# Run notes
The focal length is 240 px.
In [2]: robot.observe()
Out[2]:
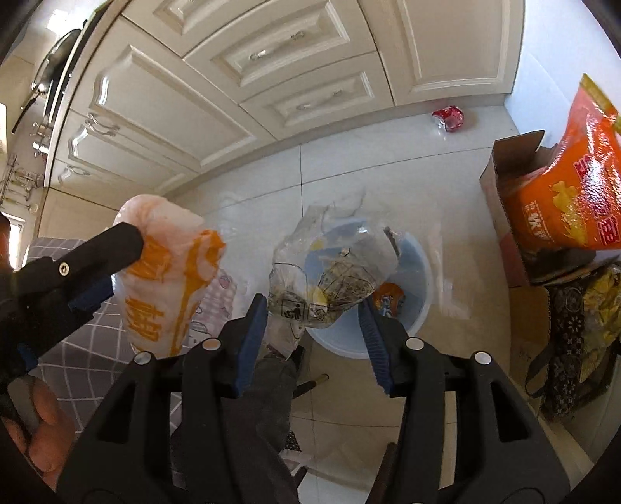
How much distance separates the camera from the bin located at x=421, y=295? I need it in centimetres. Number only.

37.3

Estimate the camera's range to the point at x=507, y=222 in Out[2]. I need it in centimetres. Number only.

35.6

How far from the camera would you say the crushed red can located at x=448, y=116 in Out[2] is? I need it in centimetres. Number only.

57.8

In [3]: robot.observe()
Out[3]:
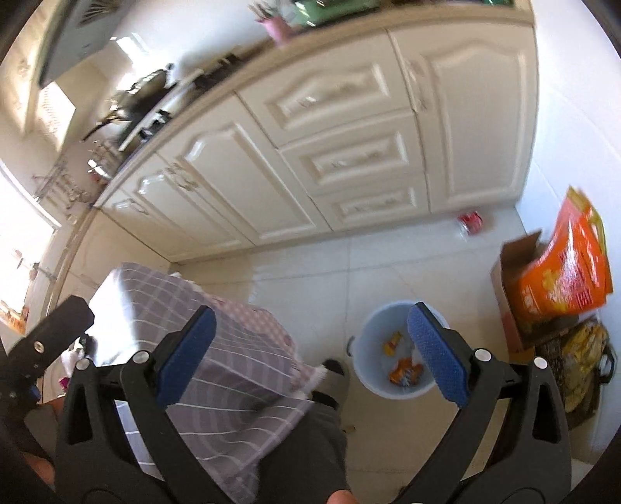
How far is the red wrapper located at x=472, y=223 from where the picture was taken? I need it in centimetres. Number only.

78.2

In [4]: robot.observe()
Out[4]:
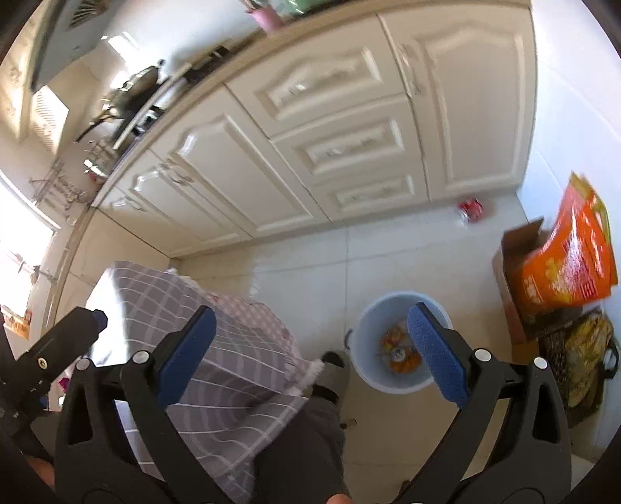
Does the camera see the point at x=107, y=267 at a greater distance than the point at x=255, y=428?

Yes

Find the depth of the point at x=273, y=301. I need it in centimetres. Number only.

103.7

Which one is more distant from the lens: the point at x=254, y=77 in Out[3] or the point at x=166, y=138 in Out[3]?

point at x=166, y=138 in Out[3]

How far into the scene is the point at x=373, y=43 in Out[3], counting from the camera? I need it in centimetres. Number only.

38.1

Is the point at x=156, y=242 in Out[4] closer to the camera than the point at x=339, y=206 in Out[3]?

No

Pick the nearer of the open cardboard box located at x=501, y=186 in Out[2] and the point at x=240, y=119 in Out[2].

open cardboard box located at x=501, y=186 in Out[2]

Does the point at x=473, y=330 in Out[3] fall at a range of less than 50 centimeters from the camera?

No

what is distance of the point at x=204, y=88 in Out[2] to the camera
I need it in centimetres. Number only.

49.9

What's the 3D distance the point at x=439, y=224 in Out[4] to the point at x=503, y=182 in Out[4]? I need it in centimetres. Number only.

32.3

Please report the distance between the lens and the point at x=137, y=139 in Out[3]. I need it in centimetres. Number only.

122.5

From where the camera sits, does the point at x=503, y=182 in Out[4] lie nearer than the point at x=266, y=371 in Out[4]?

No

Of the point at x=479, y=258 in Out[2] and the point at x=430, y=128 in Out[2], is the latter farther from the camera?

Yes

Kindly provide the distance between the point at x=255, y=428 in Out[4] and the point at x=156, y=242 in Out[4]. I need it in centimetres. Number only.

147.1

